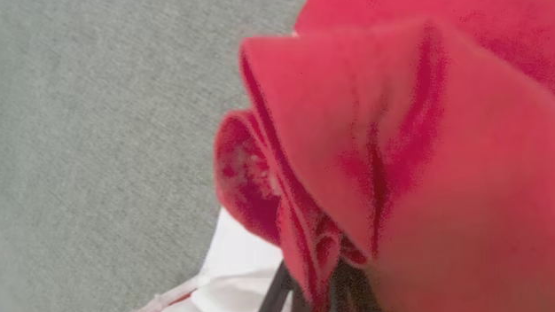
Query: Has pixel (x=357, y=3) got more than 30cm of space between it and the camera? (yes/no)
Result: No.
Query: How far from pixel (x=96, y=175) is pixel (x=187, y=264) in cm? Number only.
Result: 7.0
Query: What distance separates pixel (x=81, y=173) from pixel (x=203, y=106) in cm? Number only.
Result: 8.3
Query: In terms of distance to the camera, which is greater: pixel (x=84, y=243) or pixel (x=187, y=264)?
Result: pixel (x=84, y=243)
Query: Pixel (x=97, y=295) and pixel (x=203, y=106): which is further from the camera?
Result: pixel (x=97, y=295)
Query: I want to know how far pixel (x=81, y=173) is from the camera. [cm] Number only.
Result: 22.2
